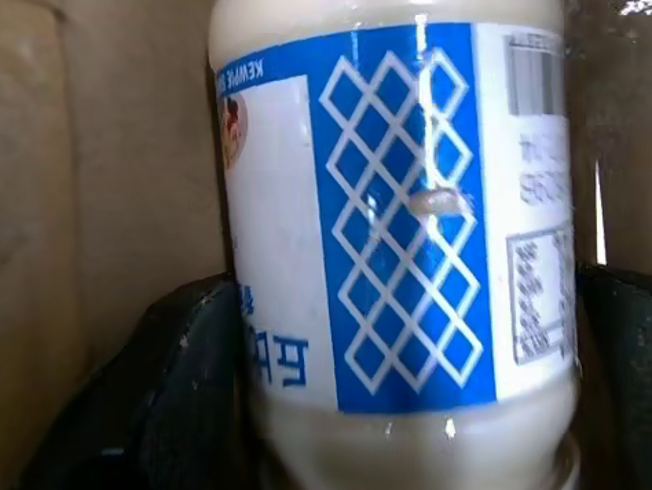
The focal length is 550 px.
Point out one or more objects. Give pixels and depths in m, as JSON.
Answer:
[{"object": "blue diamond label", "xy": [400, 229], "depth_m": 0.070}]

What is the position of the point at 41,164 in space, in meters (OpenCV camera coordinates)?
(-0.047, -0.013, 0.091)

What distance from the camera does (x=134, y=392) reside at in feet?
0.21

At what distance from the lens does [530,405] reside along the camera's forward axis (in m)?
0.07

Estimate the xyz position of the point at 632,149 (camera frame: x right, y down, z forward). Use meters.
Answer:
(0.060, -0.019, 0.103)

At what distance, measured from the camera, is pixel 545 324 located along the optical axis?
76 millimetres

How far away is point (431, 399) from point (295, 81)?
0.152ft

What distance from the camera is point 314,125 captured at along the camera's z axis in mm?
73

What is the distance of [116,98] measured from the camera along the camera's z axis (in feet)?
0.32

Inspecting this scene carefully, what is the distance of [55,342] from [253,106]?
51 mm

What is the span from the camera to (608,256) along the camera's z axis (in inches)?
4.07

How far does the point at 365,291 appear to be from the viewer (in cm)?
7.2

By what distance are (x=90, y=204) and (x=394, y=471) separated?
67 millimetres

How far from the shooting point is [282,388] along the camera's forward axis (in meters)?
0.08

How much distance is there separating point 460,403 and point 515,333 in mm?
12

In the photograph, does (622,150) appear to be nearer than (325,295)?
No
